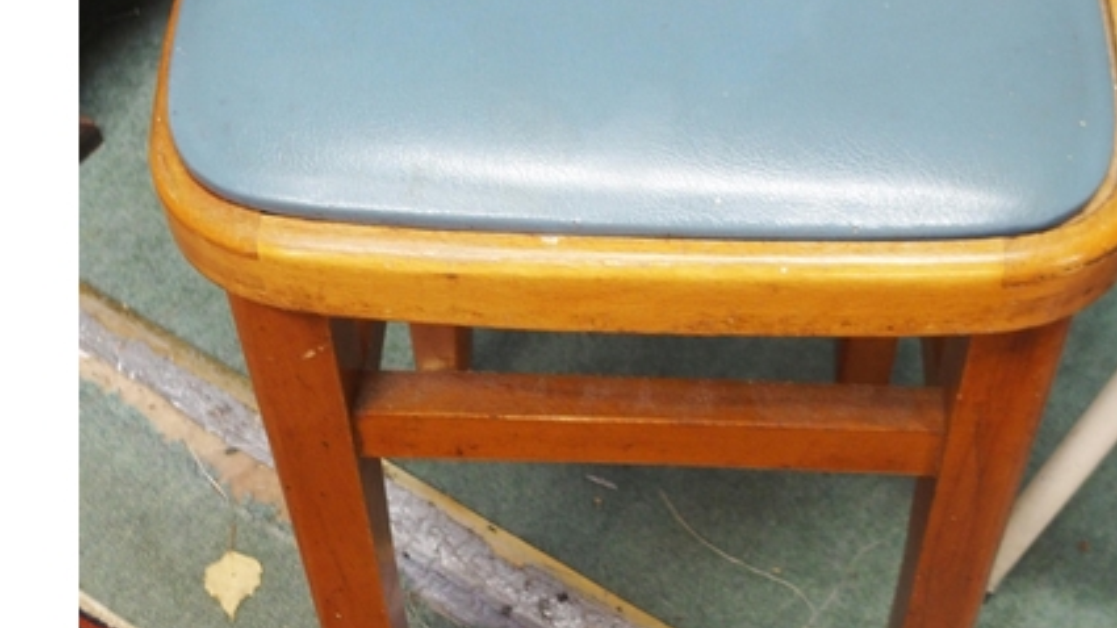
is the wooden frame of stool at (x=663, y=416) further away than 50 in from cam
no
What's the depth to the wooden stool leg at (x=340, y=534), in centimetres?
93 cm
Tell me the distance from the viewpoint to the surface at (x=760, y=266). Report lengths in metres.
0.79 m
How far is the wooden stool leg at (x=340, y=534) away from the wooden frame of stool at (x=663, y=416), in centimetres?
15 cm
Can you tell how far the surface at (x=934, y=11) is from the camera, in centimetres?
83 cm
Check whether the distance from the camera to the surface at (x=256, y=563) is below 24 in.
no
